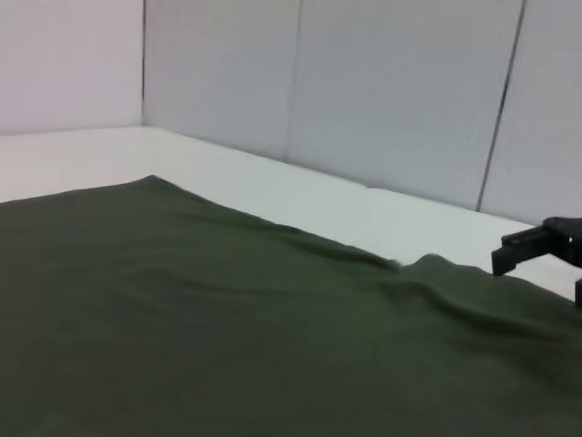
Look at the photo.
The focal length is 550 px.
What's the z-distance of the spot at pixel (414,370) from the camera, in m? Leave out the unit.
0.420
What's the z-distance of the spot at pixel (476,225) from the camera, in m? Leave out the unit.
0.807
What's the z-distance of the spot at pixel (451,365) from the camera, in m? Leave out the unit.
0.433
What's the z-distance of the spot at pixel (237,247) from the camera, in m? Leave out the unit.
0.620
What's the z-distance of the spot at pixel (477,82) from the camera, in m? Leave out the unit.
0.844
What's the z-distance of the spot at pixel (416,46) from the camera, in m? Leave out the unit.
0.881
